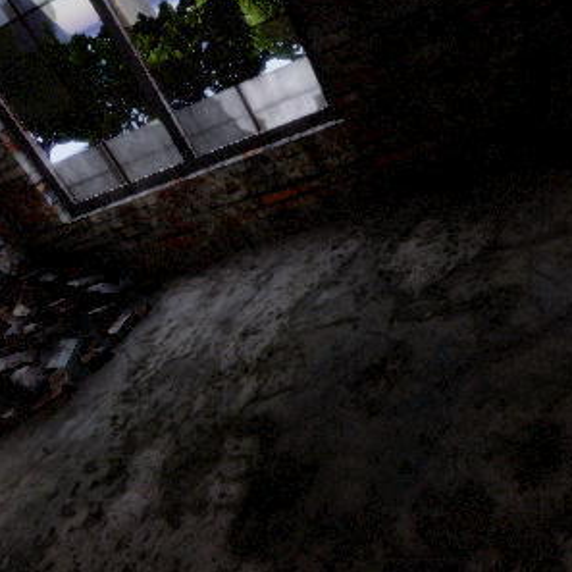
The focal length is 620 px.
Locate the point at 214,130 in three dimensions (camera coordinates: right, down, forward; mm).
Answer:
(-2225, -5201, 21146)

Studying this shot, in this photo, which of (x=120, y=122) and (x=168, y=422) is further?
(x=120, y=122)

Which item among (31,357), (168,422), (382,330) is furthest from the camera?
(31,357)

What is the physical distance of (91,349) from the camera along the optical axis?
471 cm

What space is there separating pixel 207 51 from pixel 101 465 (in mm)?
21172

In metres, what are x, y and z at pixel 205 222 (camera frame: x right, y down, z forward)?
(-0.61, -0.51, 5.05)

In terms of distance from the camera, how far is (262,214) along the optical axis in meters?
4.87

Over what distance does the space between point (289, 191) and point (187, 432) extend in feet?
6.87

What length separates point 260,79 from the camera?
1970cm

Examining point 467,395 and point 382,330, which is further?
point 382,330

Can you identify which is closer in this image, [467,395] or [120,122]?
[467,395]

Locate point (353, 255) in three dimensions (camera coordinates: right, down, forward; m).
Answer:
(0.47, -0.21, 4.12)

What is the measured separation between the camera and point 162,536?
2.73m

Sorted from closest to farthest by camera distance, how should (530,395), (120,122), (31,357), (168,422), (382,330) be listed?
(530,395) < (382,330) < (168,422) < (31,357) < (120,122)

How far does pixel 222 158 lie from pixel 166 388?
1889mm

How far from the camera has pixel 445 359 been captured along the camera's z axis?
9.13 feet

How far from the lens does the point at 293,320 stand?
376 cm

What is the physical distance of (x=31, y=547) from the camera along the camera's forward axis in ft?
10.3

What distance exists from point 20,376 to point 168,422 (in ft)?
5.08

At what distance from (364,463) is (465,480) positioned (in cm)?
46

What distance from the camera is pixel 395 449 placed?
247 cm

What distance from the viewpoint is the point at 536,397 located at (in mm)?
2324

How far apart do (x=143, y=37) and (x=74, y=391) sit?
21.2 metres
